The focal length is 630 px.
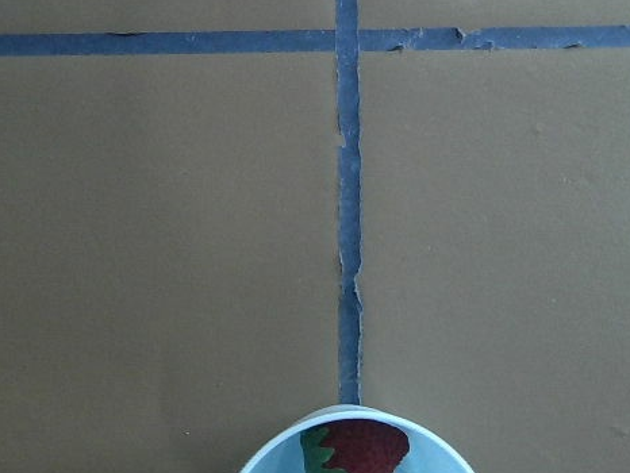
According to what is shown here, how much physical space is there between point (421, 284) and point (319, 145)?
0.235 feet

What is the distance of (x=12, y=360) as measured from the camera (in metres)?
0.26

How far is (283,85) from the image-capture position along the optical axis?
0.27m

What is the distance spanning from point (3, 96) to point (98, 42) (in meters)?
0.05

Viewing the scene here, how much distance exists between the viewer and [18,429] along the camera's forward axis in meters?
0.25

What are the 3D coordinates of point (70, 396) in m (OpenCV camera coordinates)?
(-0.098, 0.064, 0.255)

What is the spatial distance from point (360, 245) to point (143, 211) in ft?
0.30

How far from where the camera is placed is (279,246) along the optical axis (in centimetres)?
26.0

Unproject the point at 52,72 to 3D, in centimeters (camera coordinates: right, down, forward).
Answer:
(-11.3, -7.0, 26.9)

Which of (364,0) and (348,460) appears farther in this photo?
(364,0)

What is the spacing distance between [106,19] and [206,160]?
0.08 m

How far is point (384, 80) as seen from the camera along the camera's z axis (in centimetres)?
26.7

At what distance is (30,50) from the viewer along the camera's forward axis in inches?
10.64

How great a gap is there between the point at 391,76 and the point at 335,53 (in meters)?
0.03

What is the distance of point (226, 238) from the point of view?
26.1 centimetres

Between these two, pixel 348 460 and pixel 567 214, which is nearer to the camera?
pixel 348 460

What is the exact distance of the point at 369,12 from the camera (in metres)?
0.27

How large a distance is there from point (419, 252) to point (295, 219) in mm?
53

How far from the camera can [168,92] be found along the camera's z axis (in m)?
0.27

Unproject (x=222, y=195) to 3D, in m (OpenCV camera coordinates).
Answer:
(-0.039, -0.017, 0.263)
